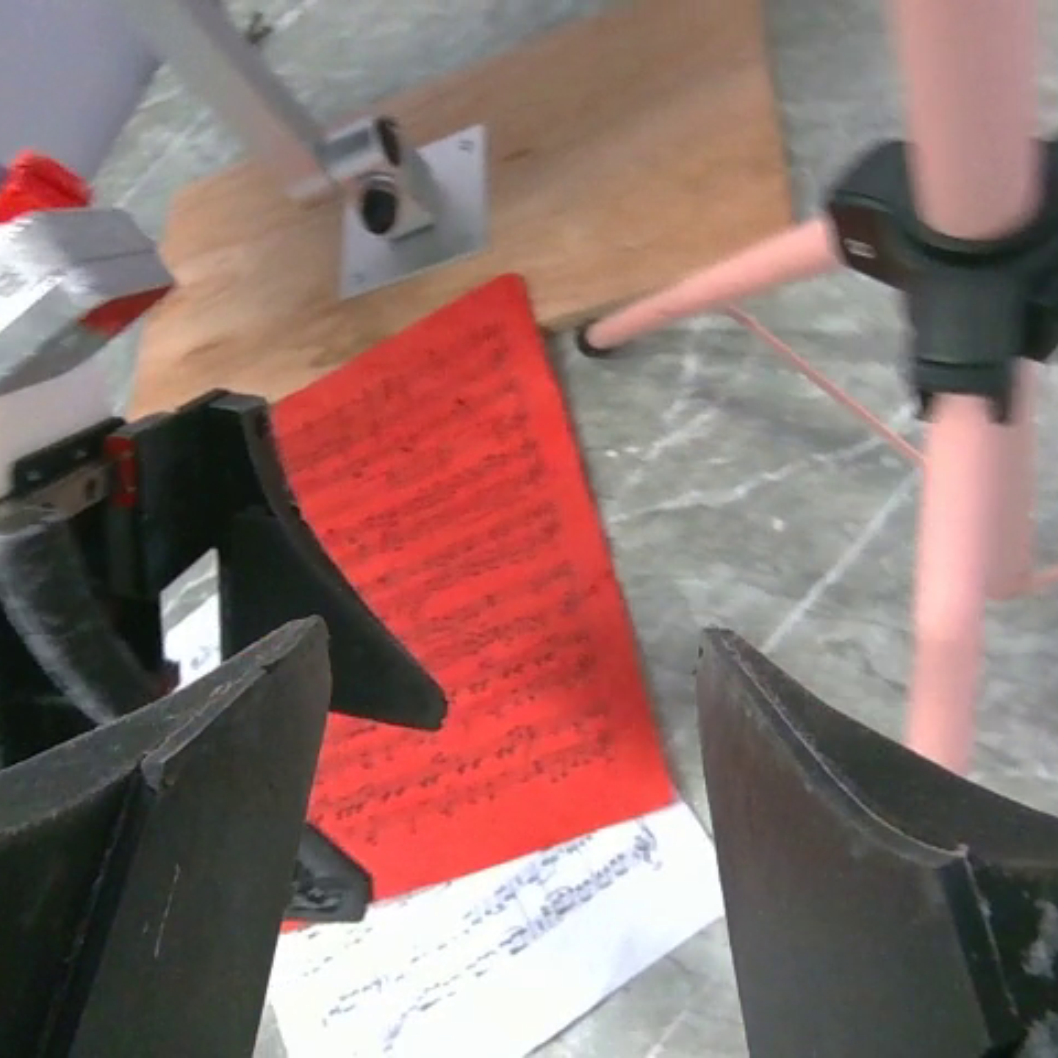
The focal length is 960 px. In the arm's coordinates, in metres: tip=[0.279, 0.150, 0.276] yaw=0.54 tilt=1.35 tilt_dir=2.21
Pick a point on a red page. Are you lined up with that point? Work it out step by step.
Red page: pixel (426, 439)
Spot straight below the gripper: (832, 850)
Gap right in the picture ≈ -0.187 m
Gap up in the picture ≈ 0.224 m
Picture right, in the arm's axes = (cos(yaw), sin(yaw)) = (cos(0.54), sin(0.54)) = (0.858, 0.514)
Picture up, in the arm's axes = (-sin(yaw), cos(yaw)) = (-0.514, 0.858)
Move = gap right * picture right + gap up * picture up = -0.187 * (0.858, 0.514) + 0.224 * (-0.514, 0.858) = (-0.276, 0.096) m
Goal = tip + move = (0.279, 0.150) + (-0.276, 0.096) = (0.003, 0.246) m
Length of the move = sqrt((-0.276)^2 + 0.096^2) = 0.292 m
Lined up (within 0.02 m)? 0.292 >= 0.02, so no
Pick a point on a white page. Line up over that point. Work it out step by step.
White page: pixel (477, 964)
Spot straight below the gripper: (832, 850)
Gap right in the picture ≈ -0.151 m
Gap up in the picture ≈ -0.039 m
Picture right, in the arm's axes = (cos(yaw), sin(yaw)) = (cos(0.54), sin(0.54)) = (0.858, 0.514)
Picture up, in the arm's axes = (-sin(yaw), cos(yaw)) = (-0.514, 0.858)
Move = gap right * picture right + gap up * picture up = -0.151 * (0.858, 0.514) + (-0.039) * (-0.514, 0.858) = (-0.110, -0.111) m
Goal = tip + move = (0.279, 0.150) + (-0.110, -0.111) = (0.169, 0.039) m
Length of the move = sqrt((-0.110)^2 + (-0.111)^2) = 0.156 m
Lined up already (within 0.02 m)? 0.156 >= 0.02, so no
